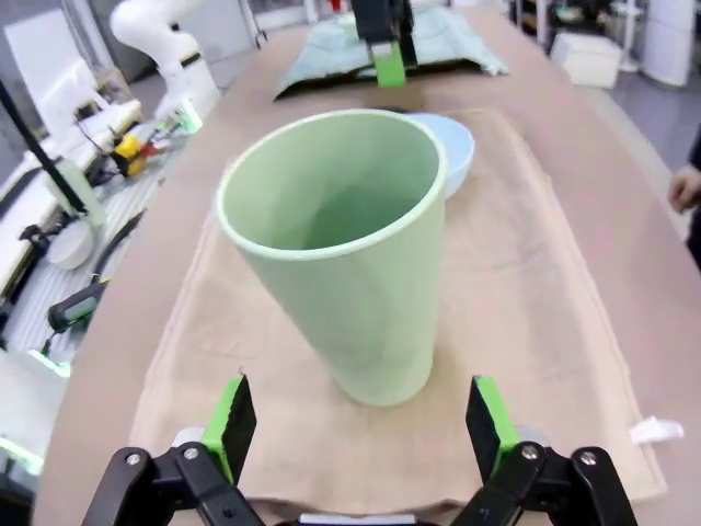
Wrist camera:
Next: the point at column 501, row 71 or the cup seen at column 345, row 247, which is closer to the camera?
Going with the cup seen at column 345, row 247.
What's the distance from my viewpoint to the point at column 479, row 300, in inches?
Its depth is about 10.8 in.
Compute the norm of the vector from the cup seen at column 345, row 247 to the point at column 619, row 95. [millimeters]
Roughly 2836 mm in a straight line.
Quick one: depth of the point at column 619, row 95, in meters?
2.007 m, roughly.
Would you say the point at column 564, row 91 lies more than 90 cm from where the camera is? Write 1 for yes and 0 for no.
0
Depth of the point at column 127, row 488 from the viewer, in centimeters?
Around 7.4 cm.
